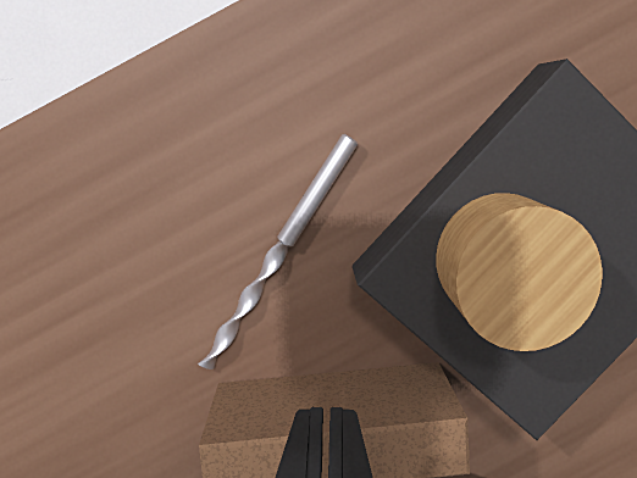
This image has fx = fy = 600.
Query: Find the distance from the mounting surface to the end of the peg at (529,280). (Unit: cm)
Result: Around 2cm.
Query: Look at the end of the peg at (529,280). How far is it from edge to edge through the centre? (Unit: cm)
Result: Around 3cm.
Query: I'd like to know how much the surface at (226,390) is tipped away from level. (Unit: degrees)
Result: Around 90 degrees.
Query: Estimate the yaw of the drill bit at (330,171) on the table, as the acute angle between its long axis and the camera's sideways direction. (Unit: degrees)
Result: Around 58 degrees.
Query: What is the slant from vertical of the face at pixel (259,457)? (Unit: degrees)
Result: Around 90 degrees.
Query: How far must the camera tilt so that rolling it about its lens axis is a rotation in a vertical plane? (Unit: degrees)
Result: Around 77 degrees.
